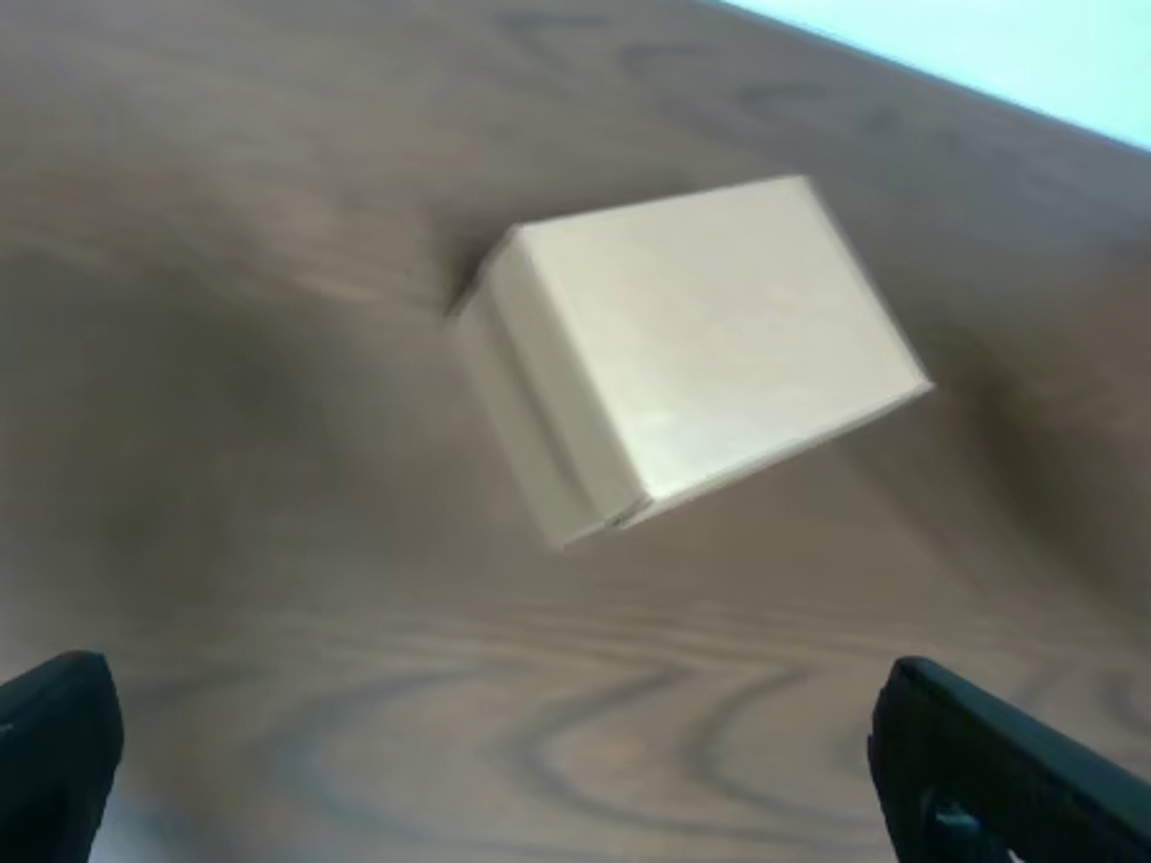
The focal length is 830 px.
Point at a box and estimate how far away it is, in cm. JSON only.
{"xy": [676, 340], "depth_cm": 36.9}
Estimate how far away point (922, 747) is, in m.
0.085
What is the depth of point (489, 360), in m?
0.416
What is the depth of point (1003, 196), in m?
0.725
